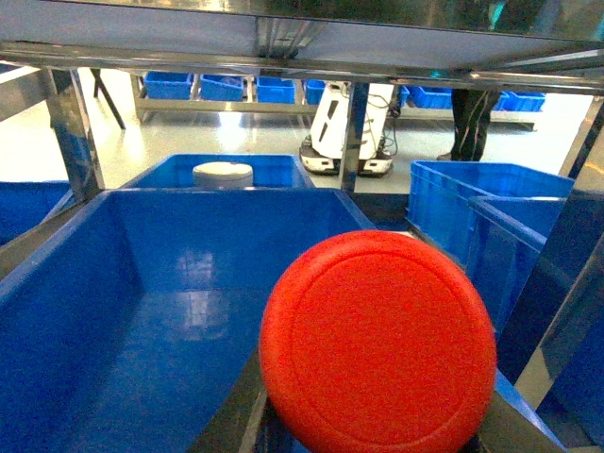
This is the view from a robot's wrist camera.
- more remote of the spot at pixel <362, 316> and the spot at pixel <573, 340>: The spot at pixel <573, 340>.
- the red button near <377, 344> depth from viewpoint: 0.06 meters.
- camera depth of the spot at pixel <455, 187>: 0.80 meters.
- the spot at pixel <294, 164> z distance from camera: 0.92 meters.
- the spot at pixel <385, 15> depth (from camera): 0.15 meters.
- the spot at pixel <542, 294> distance to camera: 0.29 meters.
- distance from camera to the spot at pixel <264, 379>: 0.06 meters.
